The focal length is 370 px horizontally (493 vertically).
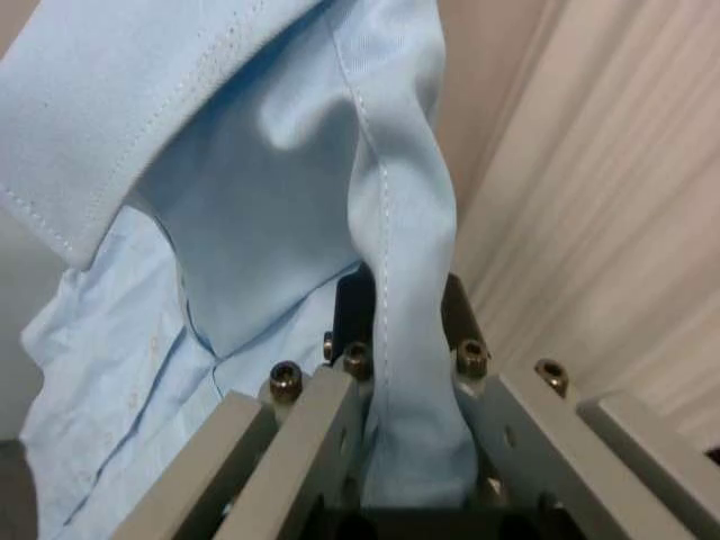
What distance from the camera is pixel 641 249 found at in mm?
512

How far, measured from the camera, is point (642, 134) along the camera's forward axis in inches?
19.93

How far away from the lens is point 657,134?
0.49 m

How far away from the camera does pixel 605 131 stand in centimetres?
53.9

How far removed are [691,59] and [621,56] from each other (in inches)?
3.11

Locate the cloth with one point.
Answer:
(410, 326)

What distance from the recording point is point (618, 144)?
20.81 inches

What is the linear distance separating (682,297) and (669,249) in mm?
51

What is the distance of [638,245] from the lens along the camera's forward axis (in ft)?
1.69

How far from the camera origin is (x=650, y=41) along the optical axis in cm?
49.0

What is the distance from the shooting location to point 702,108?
0.46 metres

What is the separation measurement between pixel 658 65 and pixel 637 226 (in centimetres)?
16.2

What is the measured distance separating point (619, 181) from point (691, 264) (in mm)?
121

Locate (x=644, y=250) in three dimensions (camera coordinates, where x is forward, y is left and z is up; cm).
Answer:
(51.0, -40.5, 2.4)

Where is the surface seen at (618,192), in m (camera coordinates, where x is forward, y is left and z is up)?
(0.531, -0.383, 0.088)
